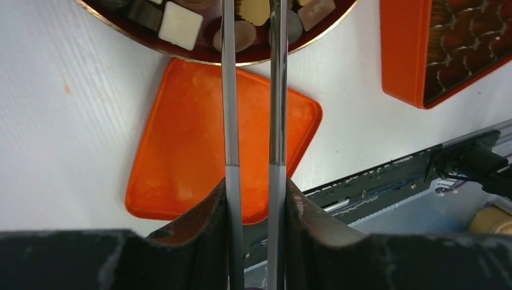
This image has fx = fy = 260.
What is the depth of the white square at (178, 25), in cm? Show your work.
Real size: about 2.7 cm
Edge pixels: (163, 19), (198, 33)
Apparent size = sqrt((198 - 163)^2 + (33 - 19)^2) = 38 px
Depth = focal length * real size / apparent size = 260 * 2.7 / 38 = 18.5 cm
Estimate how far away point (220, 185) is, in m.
0.122
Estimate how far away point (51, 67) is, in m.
0.194
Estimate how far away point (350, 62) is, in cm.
30.5
